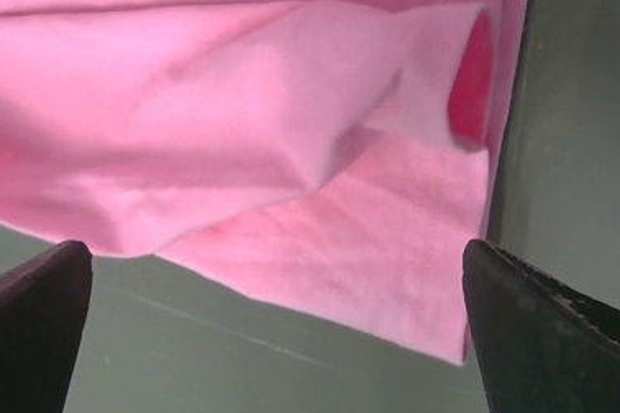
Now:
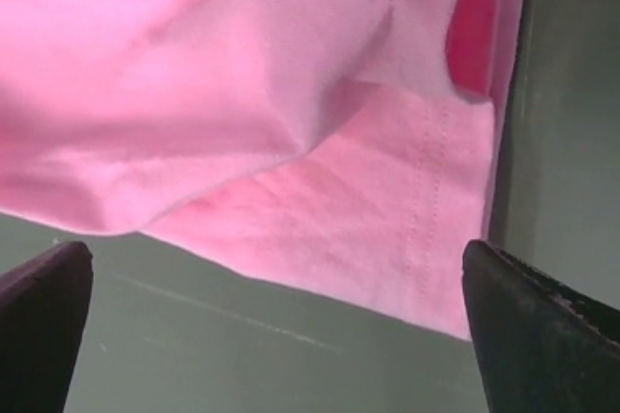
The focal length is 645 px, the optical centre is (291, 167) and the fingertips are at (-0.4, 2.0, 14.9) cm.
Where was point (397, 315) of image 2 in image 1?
[394, 339]
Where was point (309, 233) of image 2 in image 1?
[313, 261]
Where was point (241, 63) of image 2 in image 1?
[257, 104]
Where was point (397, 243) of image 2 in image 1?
[396, 274]
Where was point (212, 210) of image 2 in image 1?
[222, 236]
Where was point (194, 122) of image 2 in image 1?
[209, 154]
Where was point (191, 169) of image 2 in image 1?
[205, 200]
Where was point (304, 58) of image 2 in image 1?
[317, 104]
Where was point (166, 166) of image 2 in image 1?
[181, 195]
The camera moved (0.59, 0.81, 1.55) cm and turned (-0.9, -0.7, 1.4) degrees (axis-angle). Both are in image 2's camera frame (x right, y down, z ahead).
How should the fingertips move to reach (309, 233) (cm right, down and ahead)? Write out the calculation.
Match in image 1: (313, 261)
Lens distortion: small
With the camera's turn undone = (313, 261) rotated by (0.9, 0.7, -1.4) degrees = (323, 250)
Parallax in y = 250 - 233 = 17 px
Pixels from centre = 250 - 167 = 83 px
Depth = (focal length * move down - pixels from centre * move ahead) / parallax = (645 * 0.81 - 83 * 1.55) / 17 = (522.45 - 128.65) / 17 = 393.8 / 17 = 23.2 cm
Right of the camera = (x - centre x) * depth / focal length = (309 - 291) * 23.2 / 645 = 0.6 cm
Down from the camera = (y - centre y) * depth / focal length = (233 - 167) * 23.2 / 645 = 2.4 cm
Offset = (right, down, depth) - fingertips = (0.6, 2.4, 23.2) - (-0.4, 2.0, 14.9) = (1.0, 0.4, 8.3) cm
Between the fingers? no
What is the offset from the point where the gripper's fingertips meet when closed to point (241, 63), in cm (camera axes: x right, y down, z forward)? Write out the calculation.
Match in image 1: (257, 104)
Lens distortion: small
With the camera's turn undone = (257, 104) rotated by (0.9, 0.7, -1.4) degrees = (263, 95)
Parallax in y = 95 - 63 = 32 px
Pixels from centre = 95 - 167 = -72 px
Depth = (focal length * move down - pixels from centre * move ahead) / parallax = (645 * 0.81 - (-72) * 1.55) / 32 = (522.45 - (-111.6)) / 32 = 634.05 / 32 = 19.8 cm
Right of the camera = (x - centre x) * depth / focal length = (241 - 291) * 19.8 / 645 = -1.5 cm
Down from the camera = (y - centre y) * depth / focal length = (63 - 167) * 19.8 / 645 = -3.2 cm
Offset = (right, down, depth) - fingertips = (-1.5, -3.2, 19.8) - (-0.4, 2.0, 14.9) = (-1.1, -5.2, 4.9) cm
Between the fingers? no
